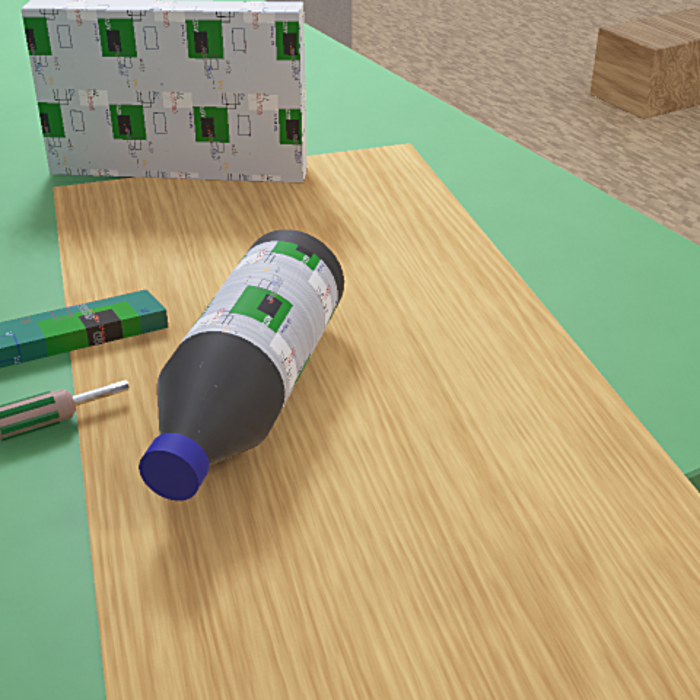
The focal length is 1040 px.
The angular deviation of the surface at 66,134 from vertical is 0°.
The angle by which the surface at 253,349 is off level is 33°.
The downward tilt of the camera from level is 35°.
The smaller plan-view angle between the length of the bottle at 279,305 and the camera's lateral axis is 75°.
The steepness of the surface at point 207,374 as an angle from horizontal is 27°.
